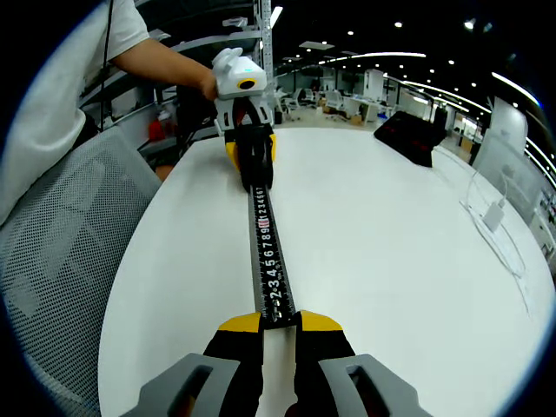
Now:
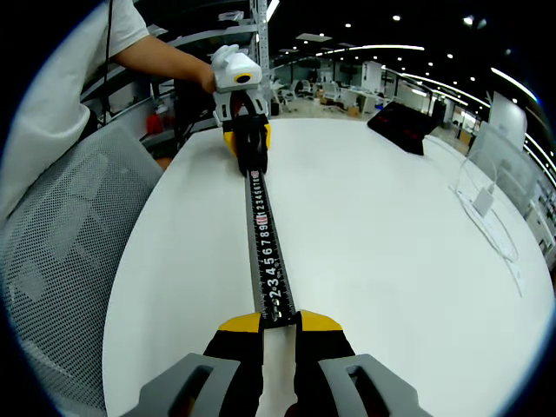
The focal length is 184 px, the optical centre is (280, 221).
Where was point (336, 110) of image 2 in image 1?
[339, 119]
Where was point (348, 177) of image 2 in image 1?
[359, 195]
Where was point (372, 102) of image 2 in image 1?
[374, 110]
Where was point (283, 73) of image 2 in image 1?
[286, 81]
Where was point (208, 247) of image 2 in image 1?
[206, 276]
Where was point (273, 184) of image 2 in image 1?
[278, 203]
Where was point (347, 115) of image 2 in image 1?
[349, 123]
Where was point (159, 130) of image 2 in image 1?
[161, 137]
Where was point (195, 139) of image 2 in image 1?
[195, 148]
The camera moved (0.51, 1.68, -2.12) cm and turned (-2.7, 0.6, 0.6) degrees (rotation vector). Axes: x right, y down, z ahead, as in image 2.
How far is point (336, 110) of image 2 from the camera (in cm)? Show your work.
In image 1: (339, 119)
Lens distortion: too large to triangulate
Depth by eye ≈ 349.3 cm
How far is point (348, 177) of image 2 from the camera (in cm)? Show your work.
In image 1: (359, 195)
Lens distortion: too large to triangulate
Depth by eye ≈ 26.2 cm
